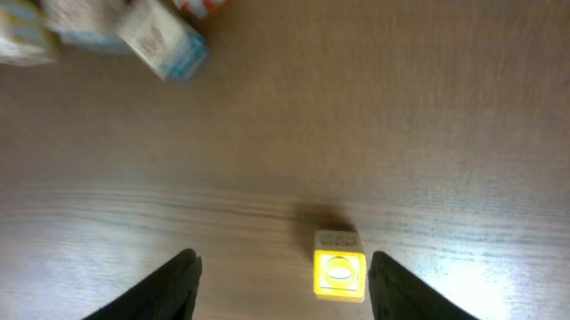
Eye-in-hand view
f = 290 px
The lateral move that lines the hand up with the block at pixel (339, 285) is 32 mm right.
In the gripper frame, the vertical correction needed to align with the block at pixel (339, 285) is 61 mm down.
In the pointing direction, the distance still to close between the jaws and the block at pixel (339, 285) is 46 mm.
